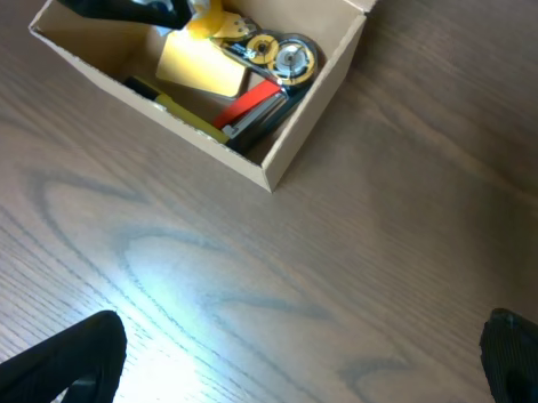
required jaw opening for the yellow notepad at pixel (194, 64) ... 4.6 cm
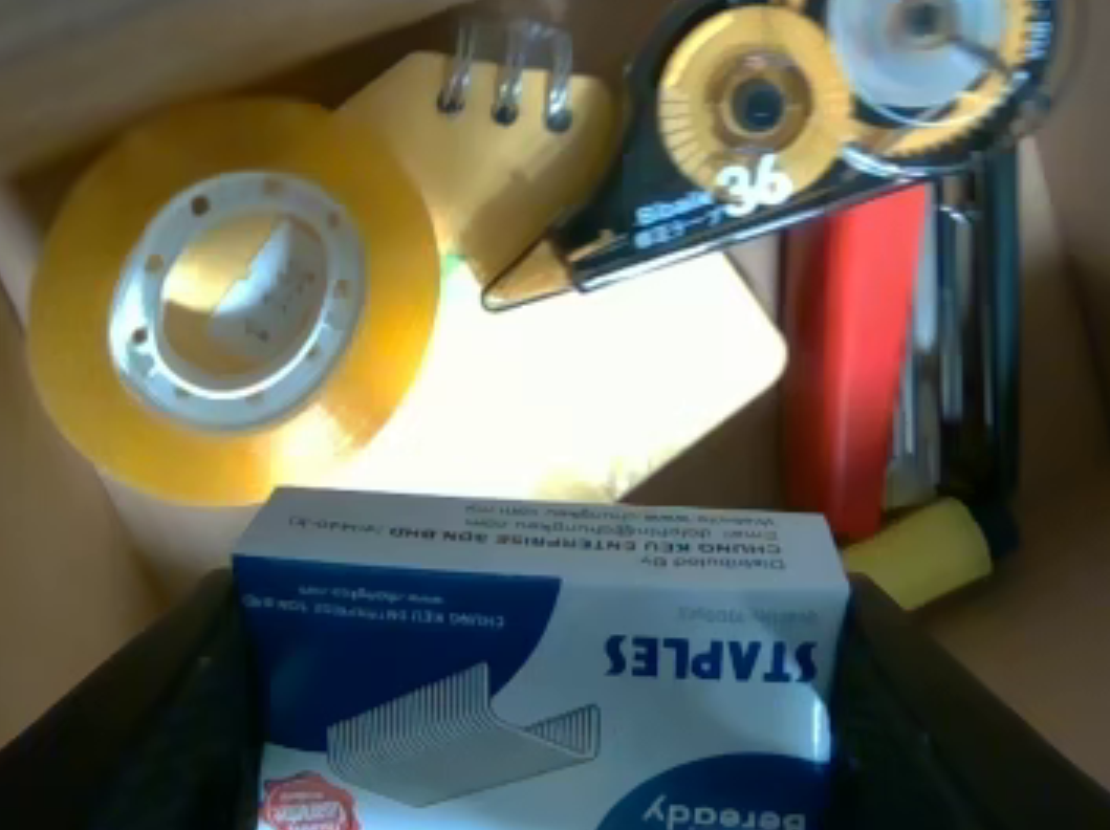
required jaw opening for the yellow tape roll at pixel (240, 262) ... 5.4 cm
